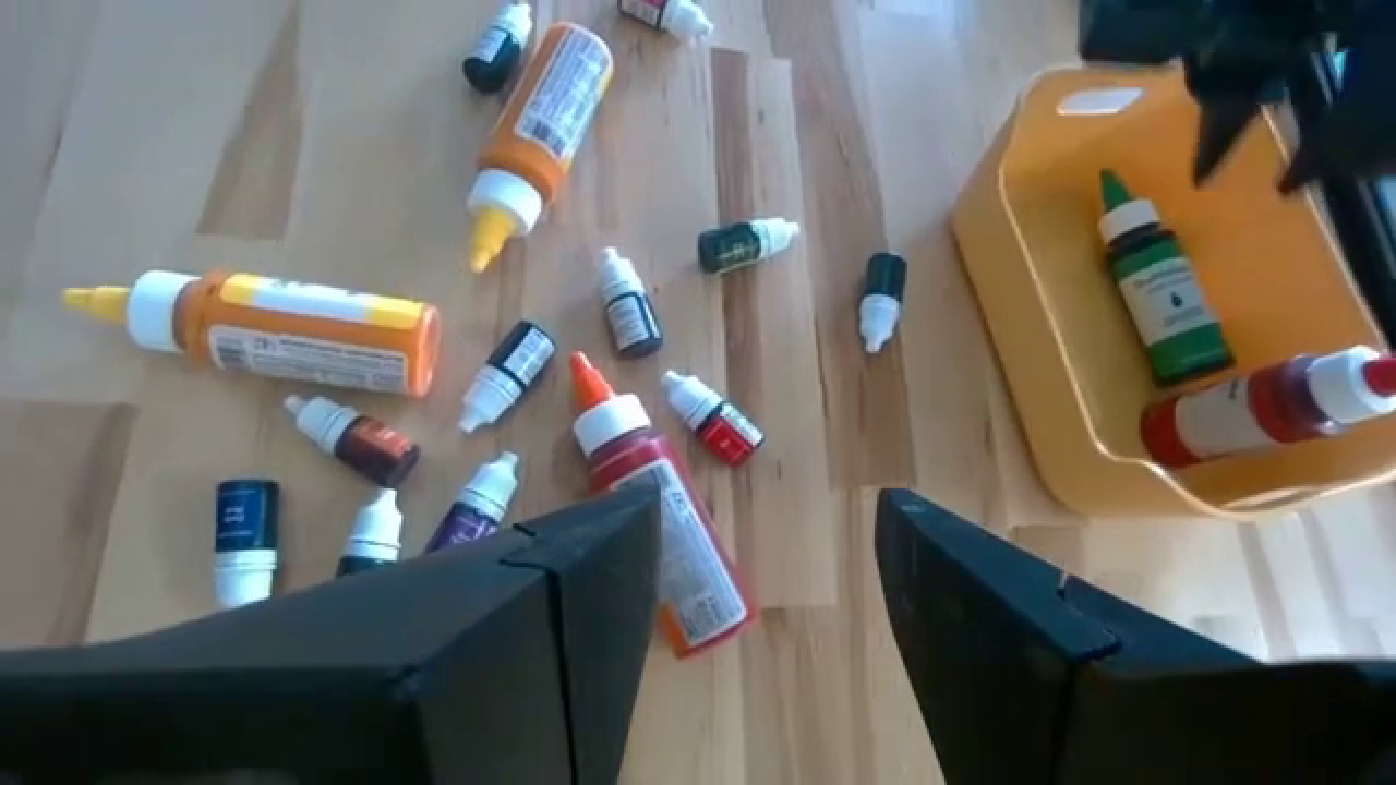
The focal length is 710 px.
(1) Compare the large orange-labelled bottle at (275, 330) with the green-capped food coloring bottle at (1154, 278): which one is closer to the camera?
Solution: The large orange-labelled bottle
(2) How far from the camera would you say the red bottle at (1264, 408) is?
Solution: 30.4 cm
(3) Measure the green-capped food coloring bottle at (1154, 278) to the large orange-labelled bottle at (275, 330), straight line.
Solution: 39.9 cm
(4) How far off is the orange tray from whoever took this picture?
Solution: 32.7 cm
(5) longest dimension the green-capped food coloring bottle at (1154, 278)
Solution: 12.0 cm
